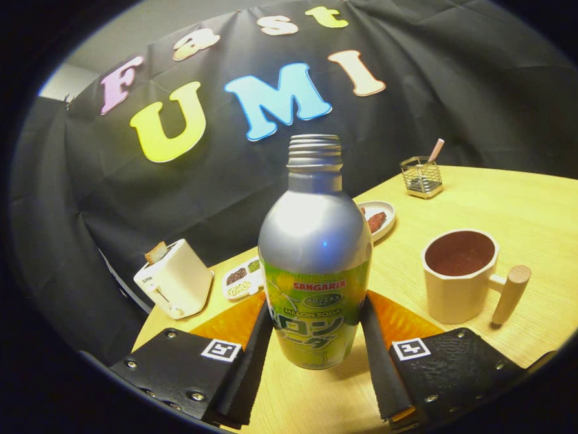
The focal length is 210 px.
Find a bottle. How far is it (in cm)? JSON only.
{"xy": [313, 240], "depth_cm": 9.0}
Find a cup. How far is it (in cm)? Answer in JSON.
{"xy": [460, 287], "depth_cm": 14.5}
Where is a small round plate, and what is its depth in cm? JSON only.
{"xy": [374, 206], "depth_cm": 57.1}
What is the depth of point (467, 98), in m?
0.659
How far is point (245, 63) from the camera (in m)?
0.610
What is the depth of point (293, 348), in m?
0.114
